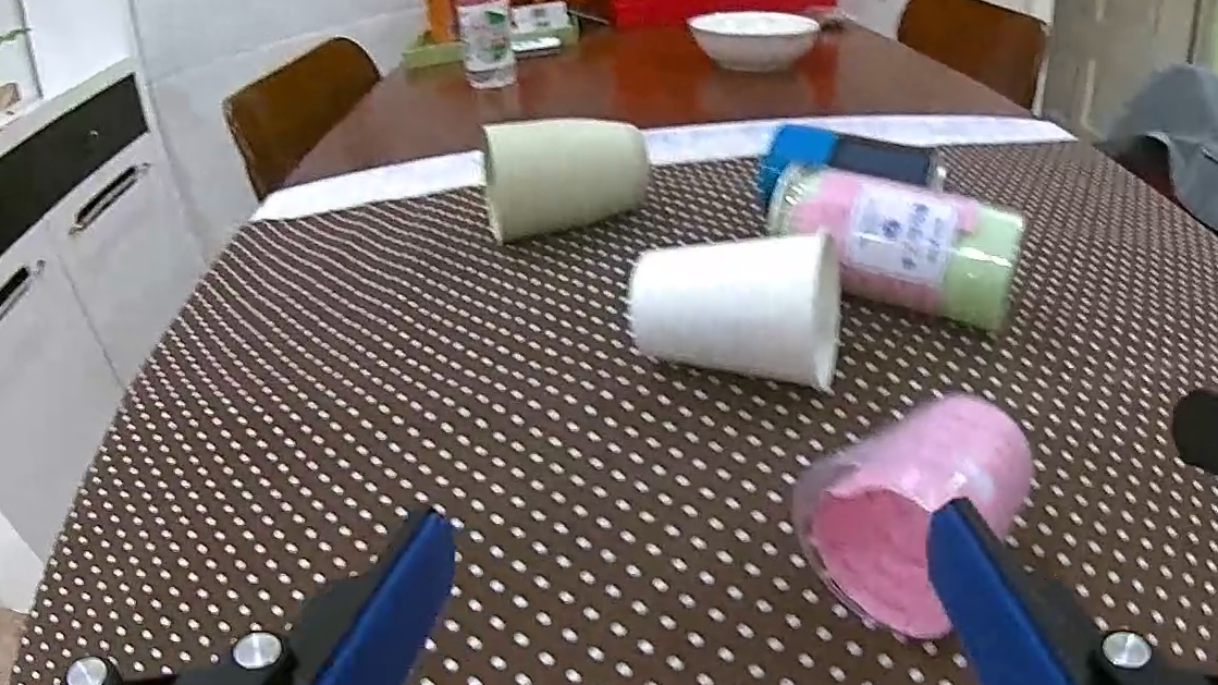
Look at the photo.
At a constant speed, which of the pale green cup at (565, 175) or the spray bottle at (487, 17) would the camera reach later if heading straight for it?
the spray bottle
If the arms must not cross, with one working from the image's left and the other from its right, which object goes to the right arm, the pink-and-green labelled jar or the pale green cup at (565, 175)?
the pink-and-green labelled jar
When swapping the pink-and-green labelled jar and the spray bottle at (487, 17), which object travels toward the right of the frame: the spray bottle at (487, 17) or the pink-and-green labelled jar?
the spray bottle
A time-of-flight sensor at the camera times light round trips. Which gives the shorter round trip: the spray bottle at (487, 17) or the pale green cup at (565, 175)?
the pale green cup
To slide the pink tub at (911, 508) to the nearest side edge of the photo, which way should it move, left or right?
right
